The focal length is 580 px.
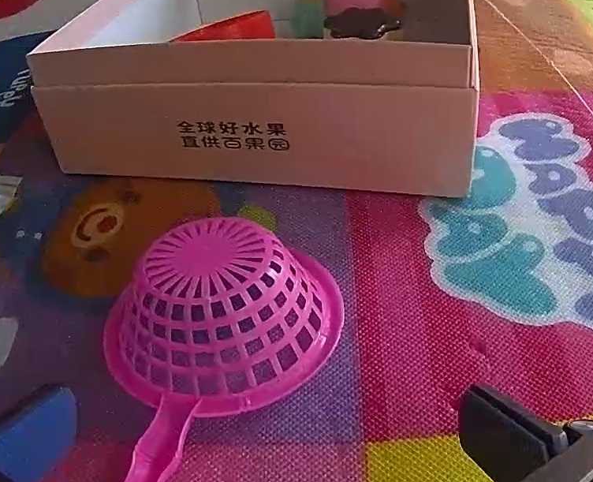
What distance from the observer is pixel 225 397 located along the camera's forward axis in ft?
0.578

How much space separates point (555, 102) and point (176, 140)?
20.3 cm

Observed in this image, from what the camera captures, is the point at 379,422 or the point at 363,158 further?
the point at 363,158

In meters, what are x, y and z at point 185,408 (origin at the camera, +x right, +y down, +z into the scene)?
(-0.034, 0.052, 0.177)

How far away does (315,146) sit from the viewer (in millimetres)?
242

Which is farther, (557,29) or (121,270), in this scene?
(557,29)

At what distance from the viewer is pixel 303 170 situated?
25.2 centimetres

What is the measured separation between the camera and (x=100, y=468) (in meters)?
0.165

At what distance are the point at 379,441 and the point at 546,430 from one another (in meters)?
0.077

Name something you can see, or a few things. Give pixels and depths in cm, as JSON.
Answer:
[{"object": "pink plastic strainer", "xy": [227, 322], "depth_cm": 17.5}, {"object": "box", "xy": [266, 140], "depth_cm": 24.5}]

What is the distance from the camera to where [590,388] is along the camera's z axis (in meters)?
0.168

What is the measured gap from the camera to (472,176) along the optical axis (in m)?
0.255

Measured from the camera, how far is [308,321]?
190 millimetres

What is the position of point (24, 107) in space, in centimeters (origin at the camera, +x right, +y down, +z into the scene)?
(-18.6, -9.2, 36.7)

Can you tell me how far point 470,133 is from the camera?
0.724 feet

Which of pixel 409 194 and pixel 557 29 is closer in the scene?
pixel 409 194

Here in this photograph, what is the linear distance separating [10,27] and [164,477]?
1.574 ft
